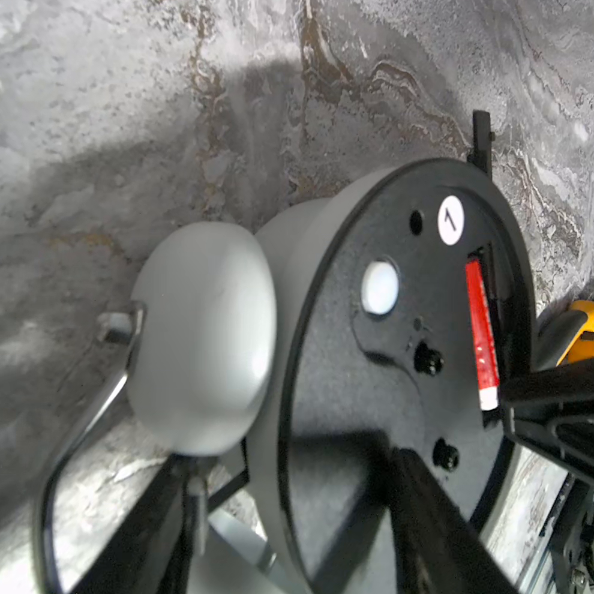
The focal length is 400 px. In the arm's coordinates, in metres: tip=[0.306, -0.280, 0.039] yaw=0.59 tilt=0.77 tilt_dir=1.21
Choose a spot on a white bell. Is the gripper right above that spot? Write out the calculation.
White bell: pixel (203, 339)
Spot straight below the gripper: (296, 477)
Gap right in the picture: about -0.025 m
Gap up in the picture: about 0.036 m
Picture right, in the arm's axes = (cos(yaw), sin(yaw)) = (cos(0.59), sin(0.59)) = (0.831, 0.556)
Picture up, in the arm's axes = (-sin(yaw), cos(yaw)) = (-0.556, 0.831)
Move = gap right * picture right + gap up * picture up = -0.025 * (0.831, 0.556) + 0.036 * (-0.556, 0.831) = (-0.041, 0.016) m
Goal = tip + move = (0.306, -0.280) + (-0.041, 0.016) = (0.265, -0.264) m
Distance to move = sqrt((-0.041)^2 + 0.016^2) = 0.044 m
Lined up (within 0.02 m)? 0.044 >= 0.02, so no
